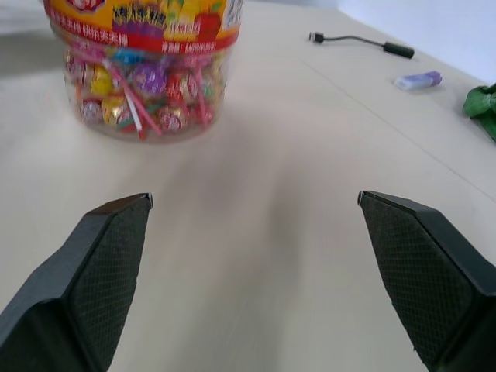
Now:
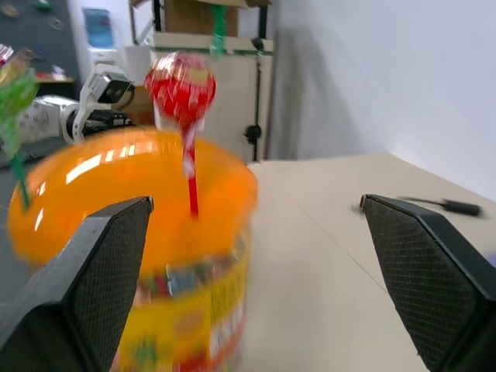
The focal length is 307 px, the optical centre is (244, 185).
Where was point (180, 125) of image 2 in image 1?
moved
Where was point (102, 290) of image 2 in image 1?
on the gripper
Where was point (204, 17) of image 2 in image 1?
out of view
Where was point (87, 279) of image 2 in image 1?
on the gripper
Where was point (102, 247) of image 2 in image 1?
on the gripper
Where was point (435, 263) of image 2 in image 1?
on the gripper
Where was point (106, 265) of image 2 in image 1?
on the gripper
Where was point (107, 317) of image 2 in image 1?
on the gripper
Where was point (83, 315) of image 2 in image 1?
on the gripper
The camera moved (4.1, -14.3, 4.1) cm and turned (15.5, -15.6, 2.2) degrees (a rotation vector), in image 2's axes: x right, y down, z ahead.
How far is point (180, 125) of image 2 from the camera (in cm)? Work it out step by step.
Same point in image 1: it moved, so can't triangulate
Depth ≈ 13.2 cm
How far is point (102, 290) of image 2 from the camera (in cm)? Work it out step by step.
Same point in image 1: it moves with the camera, so can't triangulate
Depth ≈ 6.7 cm
